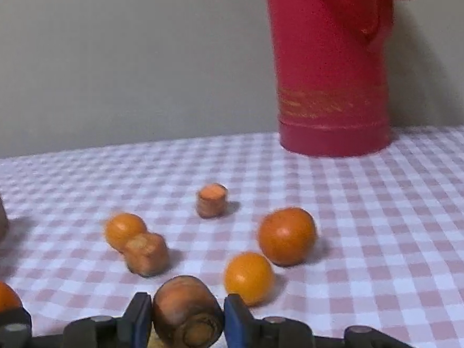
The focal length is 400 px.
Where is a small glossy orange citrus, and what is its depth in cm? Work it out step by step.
Pixel: (248, 276)
Edge pixels: (228, 263), (270, 291)
Size in pixels = √((270 - 228)² + (291 - 263)²) = 50 px
True size ≈ 3.1 cm
Depth = focal length · true size / size in pixels = 400 · 3.1 / 50 = 24.8 cm
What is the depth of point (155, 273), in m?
0.282
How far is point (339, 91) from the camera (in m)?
0.412
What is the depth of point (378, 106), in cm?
42.2
